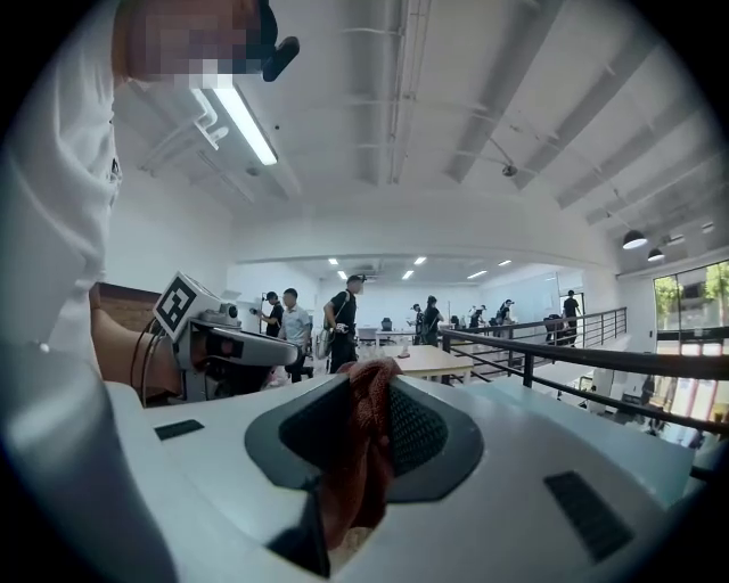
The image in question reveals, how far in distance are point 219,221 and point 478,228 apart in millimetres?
4427

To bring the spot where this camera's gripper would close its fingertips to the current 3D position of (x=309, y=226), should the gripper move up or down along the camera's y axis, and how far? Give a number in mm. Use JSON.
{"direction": "up", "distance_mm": 1094}

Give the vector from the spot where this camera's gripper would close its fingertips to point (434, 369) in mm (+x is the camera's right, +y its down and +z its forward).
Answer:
(630, 669, 1327)

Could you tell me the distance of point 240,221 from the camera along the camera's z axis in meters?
2.65

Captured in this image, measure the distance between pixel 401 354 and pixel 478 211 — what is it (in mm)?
2734

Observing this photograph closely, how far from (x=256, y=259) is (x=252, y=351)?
2.99 metres

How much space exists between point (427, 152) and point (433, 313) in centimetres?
262.9

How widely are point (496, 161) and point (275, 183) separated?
10.618 ft

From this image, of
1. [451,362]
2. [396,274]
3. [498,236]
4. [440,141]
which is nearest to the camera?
[451,362]

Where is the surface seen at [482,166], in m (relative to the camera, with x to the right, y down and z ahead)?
(1.970, -2.112, 2.213)

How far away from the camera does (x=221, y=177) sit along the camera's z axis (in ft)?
5.90

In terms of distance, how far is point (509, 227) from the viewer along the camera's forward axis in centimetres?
250.5

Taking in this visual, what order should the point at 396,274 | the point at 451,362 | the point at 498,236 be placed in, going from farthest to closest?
the point at 396,274
the point at 498,236
the point at 451,362

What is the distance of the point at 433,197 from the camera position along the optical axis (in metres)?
2.59

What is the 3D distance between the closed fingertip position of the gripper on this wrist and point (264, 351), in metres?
0.12

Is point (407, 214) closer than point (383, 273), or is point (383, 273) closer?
point (407, 214)

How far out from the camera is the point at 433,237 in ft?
8.24

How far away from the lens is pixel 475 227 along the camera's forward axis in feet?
8.26

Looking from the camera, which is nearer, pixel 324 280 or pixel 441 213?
pixel 441 213

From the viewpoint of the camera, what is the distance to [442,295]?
5.98 metres

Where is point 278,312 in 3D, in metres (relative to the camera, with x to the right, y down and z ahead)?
(-1.531, 0.379, 2.788)

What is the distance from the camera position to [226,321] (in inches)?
7.42

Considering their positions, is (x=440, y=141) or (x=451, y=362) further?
(x=440, y=141)

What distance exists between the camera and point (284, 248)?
255.4cm

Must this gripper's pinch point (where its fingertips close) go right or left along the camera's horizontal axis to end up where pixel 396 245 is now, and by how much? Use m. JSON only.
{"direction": "right", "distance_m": 0.465}

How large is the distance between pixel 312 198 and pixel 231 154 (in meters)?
1.41

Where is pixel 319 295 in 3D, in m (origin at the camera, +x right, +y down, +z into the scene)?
(-1.759, 0.176, 6.299)
